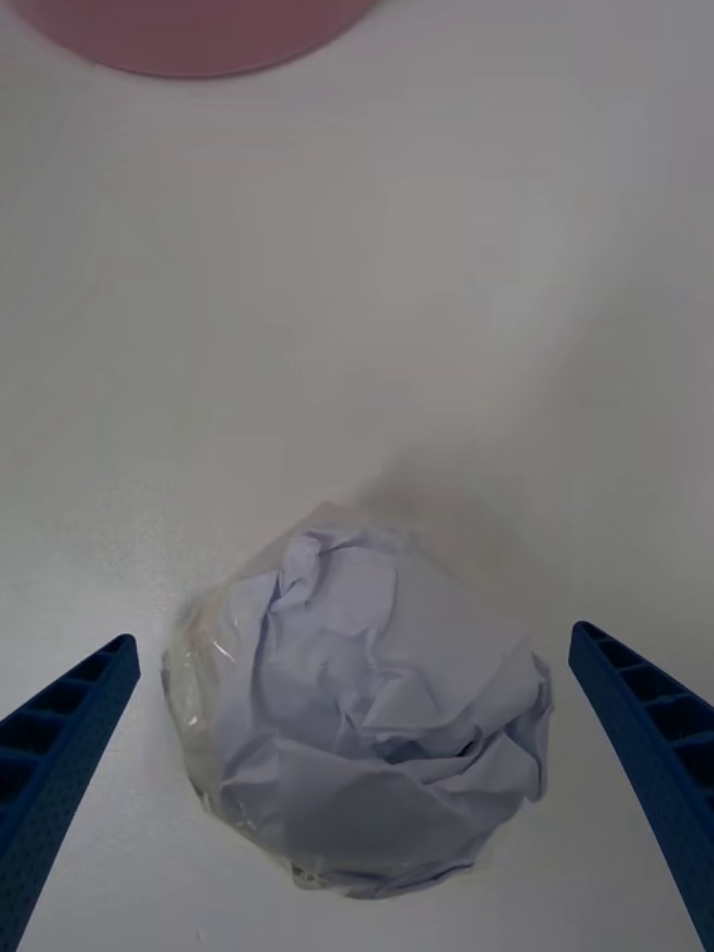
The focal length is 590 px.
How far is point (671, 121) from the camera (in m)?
0.181
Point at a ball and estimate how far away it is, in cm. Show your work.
Location: (366, 716)
Edge pixels: (245, 837), (465, 586)
Size in the image = sqrt((465 - 245)^2 + (837 - 586)^2) = 334 px
True size: about 5.5 cm
Distance from the camera = focal length * true size / size in the image = 590 * 5.5 / 334 = 9.7 cm
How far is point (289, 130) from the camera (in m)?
0.177
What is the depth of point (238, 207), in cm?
17.4
